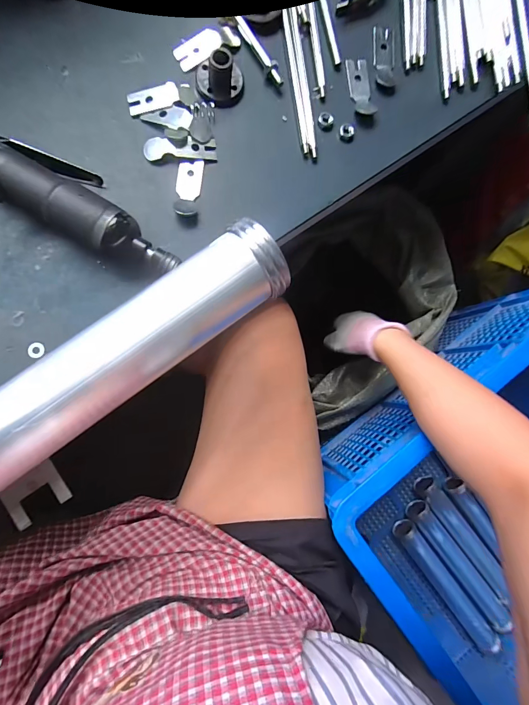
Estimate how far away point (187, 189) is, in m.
0.28
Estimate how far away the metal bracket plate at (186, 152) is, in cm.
29.3
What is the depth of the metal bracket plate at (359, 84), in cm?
31.7
